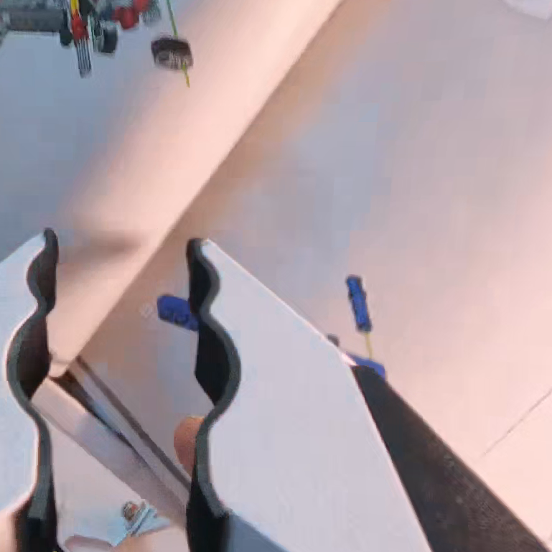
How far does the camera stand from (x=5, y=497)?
2.49 inches

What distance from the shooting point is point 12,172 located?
16.0cm

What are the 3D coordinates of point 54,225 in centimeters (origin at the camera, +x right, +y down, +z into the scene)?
(-6.6, -1.5, 15.9)

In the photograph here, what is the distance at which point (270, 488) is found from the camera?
0.07 m

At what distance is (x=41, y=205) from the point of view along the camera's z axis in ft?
0.52

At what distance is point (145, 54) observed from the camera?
152 millimetres

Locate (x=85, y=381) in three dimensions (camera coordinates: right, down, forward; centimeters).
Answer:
(-6.0, 3.3, 16.8)

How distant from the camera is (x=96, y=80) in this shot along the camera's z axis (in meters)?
0.15

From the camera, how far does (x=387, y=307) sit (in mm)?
164

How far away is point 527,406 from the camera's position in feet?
0.57

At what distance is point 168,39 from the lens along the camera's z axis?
0.15 m
